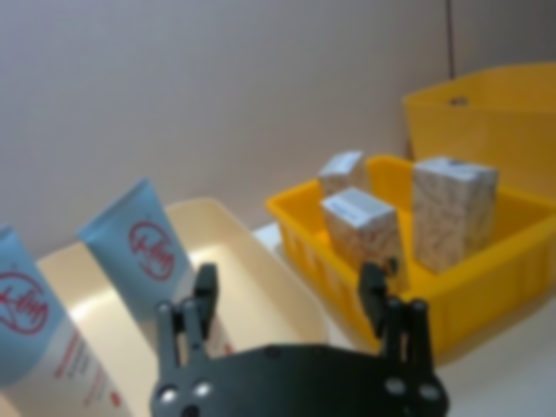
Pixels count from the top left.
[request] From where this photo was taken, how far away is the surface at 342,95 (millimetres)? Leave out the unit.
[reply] 500
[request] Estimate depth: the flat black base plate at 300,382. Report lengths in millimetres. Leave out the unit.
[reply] 113
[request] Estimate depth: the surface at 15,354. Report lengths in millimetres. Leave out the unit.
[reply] 177
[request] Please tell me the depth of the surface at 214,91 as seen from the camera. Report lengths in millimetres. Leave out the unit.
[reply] 433
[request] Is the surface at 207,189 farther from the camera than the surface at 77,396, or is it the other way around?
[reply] surface at 207,189
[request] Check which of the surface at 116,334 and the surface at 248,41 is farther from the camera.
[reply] surface at 248,41
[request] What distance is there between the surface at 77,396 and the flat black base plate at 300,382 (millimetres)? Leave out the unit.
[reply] 164
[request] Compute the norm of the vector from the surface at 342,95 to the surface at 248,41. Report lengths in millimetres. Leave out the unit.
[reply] 156
